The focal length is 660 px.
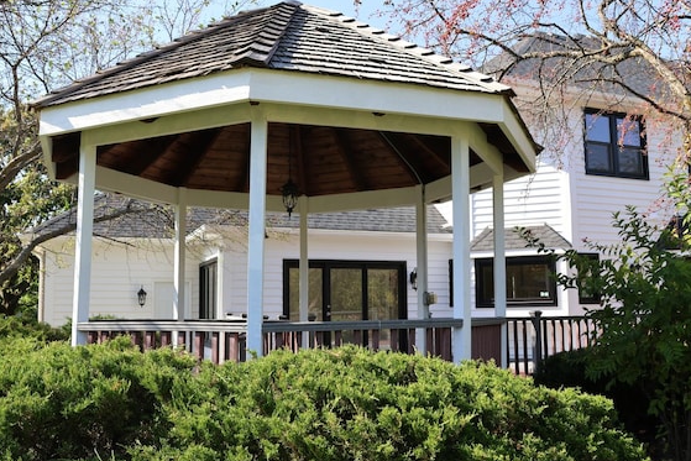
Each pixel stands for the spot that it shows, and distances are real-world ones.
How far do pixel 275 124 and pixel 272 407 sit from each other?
218 inches

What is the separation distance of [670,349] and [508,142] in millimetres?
2821

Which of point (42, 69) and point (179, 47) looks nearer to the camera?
point (179, 47)

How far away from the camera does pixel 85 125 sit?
5868 millimetres

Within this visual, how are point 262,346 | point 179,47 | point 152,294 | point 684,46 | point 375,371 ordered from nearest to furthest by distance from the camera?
1. point 375,371
2. point 262,346
3. point 179,47
4. point 684,46
5. point 152,294

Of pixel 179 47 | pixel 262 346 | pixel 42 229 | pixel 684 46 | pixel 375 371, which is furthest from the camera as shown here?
pixel 42 229

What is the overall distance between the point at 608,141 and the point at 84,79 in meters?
12.9

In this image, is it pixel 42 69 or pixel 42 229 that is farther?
pixel 42 229

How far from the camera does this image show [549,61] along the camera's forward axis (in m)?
15.4

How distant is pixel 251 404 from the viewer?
11.4 feet

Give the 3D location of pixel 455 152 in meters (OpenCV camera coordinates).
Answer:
(1.01, -0.71, 6.07)

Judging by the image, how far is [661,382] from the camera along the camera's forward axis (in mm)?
5527

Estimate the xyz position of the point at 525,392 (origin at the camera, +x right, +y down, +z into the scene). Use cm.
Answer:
(103, 92, 376)

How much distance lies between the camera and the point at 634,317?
18.4 ft

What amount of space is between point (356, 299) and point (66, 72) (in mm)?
7892

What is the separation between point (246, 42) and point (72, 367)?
326 centimetres

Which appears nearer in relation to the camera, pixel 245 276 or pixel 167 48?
pixel 167 48

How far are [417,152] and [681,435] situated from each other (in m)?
4.43

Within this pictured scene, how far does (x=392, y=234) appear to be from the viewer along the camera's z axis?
15.7 meters

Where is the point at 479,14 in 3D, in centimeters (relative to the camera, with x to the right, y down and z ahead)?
(192, -310, 952)

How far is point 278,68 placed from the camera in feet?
16.9

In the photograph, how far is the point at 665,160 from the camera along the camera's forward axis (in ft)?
51.6

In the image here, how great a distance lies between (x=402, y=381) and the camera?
384 cm
